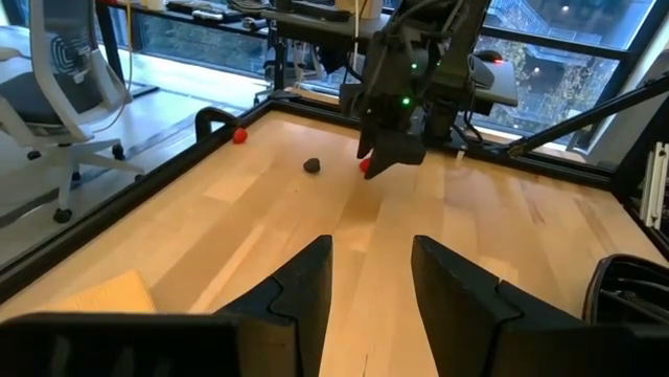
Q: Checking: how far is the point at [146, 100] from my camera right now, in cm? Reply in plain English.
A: From the viewpoint of this photo, the point at [146, 100] is 290.5 cm away.
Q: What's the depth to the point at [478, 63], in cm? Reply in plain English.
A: The depth of the point at [478, 63] is 107.7 cm.
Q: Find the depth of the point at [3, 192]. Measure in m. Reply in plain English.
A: Relative to the camera, the point at [3, 192] sits at a depth of 1.681 m.
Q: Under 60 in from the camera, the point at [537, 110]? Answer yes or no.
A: no
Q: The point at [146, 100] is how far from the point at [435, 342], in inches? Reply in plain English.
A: The distance of the point at [435, 342] from the point at [146, 100] is about 133.3 in.
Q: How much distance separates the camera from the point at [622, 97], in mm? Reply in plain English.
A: The distance from the camera to the point at [622, 97] is 567 mm.
